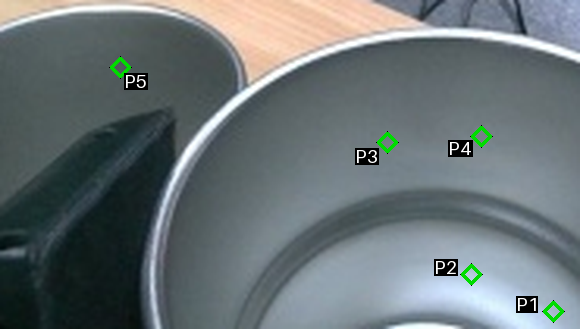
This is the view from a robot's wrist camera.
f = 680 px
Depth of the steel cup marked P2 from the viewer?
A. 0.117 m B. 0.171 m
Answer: A
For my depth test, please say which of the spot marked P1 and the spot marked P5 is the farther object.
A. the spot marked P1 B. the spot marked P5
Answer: B
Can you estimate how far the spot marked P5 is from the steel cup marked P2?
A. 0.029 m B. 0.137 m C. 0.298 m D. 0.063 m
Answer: B
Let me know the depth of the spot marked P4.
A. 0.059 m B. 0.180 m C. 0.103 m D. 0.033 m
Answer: C
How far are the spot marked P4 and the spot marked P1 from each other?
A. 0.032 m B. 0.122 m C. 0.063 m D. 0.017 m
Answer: A
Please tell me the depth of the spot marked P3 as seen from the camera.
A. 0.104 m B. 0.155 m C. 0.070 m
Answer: A
